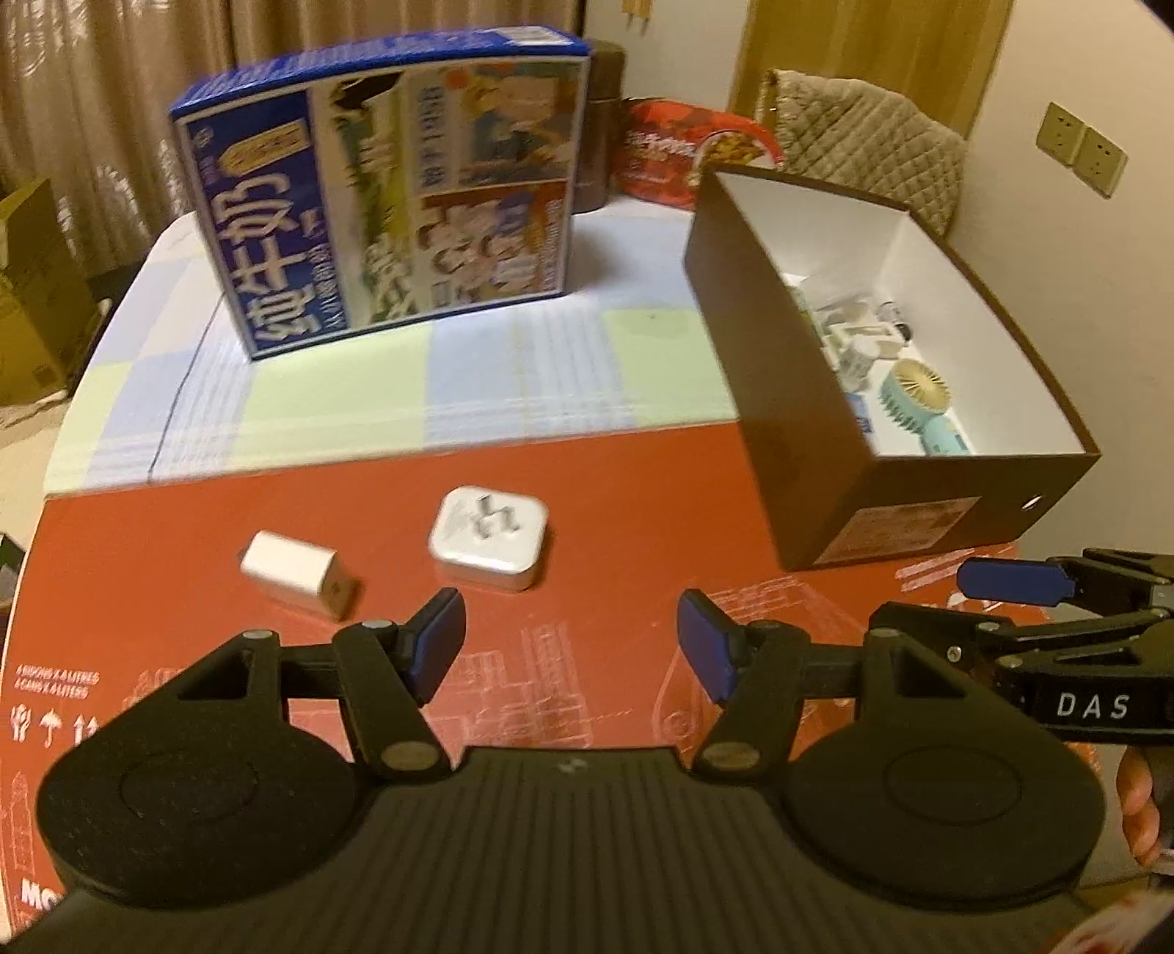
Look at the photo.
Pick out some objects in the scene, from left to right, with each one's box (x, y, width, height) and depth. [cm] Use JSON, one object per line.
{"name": "blue milk carton box", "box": [171, 26, 417, 332], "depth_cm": 31.4}
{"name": "small white box", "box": [241, 531, 115, 90], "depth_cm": 25.4}
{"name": "small white box", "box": [429, 486, 118, 105], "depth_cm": 29.5}
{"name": "brown cylindrical container", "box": [573, 39, 53, 174], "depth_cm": 50.3}
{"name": "brown open box", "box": [685, 167, 414, 402], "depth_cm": 27.2}
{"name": "beige quilted chair", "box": [756, 70, 210, 165], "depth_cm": 59.4}

